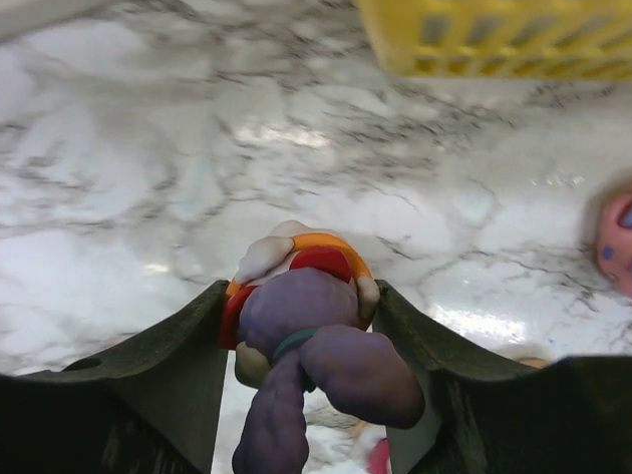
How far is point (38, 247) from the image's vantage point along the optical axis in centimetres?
25.9

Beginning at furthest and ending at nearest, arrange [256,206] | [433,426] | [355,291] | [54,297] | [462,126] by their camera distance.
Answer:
1. [54,297]
2. [256,206]
3. [462,126]
4. [355,291]
5. [433,426]

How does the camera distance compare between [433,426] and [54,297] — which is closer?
[433,426]

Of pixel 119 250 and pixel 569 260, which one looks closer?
pixel 569 260

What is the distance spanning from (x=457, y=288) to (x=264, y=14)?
19.1 cm

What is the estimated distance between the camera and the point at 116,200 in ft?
0.811

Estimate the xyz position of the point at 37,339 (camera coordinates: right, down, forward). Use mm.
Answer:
(-191, 70, 268)

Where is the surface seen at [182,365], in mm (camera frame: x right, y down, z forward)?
(-31, 30, 90)

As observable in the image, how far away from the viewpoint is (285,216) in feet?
0.768

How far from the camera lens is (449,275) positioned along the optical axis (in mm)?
226

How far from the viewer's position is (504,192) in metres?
0.216

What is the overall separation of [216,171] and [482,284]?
169 millimetres

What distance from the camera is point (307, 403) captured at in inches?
9.76

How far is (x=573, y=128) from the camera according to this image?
20.8 centimetres

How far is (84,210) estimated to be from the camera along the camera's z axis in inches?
9.89

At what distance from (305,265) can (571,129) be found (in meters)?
0.179

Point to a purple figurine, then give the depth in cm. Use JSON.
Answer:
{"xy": [296, 310], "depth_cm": 10.4}

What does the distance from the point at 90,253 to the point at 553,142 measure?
28.4 cm
